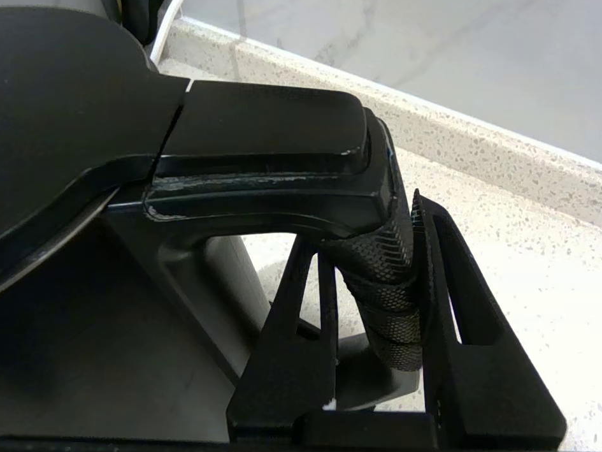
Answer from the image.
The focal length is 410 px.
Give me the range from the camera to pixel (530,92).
297 millimeters
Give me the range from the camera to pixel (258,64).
409 millimeters
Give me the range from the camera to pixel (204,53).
437 millimeters
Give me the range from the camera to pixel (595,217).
318 millimeters
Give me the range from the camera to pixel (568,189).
315 millimeters
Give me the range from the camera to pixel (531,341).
265 millimeters
